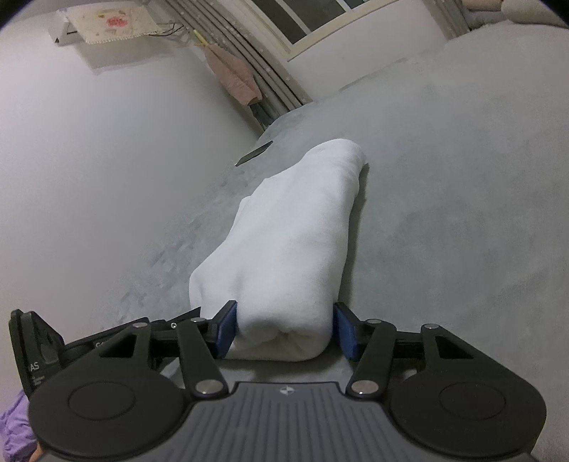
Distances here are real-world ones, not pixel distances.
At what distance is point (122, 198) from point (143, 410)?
1.567 metres

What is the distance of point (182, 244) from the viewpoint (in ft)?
1.817

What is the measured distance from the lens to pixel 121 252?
122.9cm

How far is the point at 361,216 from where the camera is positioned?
215mm

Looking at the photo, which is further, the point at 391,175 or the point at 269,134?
the point at 269,134

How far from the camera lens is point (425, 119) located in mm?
276

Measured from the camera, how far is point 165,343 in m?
0.085

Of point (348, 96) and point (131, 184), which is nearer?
point (348, 96)

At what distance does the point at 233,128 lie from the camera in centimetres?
214.7

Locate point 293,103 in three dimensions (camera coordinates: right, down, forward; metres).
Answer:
(0.061, -1.279, 2.106)

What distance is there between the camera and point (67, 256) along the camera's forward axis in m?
0.980

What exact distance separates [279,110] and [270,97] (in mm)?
142

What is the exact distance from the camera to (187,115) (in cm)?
178.4

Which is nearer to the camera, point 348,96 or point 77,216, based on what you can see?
point 348,96

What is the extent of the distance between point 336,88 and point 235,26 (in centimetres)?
110.0

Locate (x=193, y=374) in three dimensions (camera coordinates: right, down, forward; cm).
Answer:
(-2.5, 3.4, 6.4)

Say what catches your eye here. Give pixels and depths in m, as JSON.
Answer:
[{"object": "pink cloth", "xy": [237, 76], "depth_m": 1.846}]

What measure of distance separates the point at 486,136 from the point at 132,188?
5.302 ft
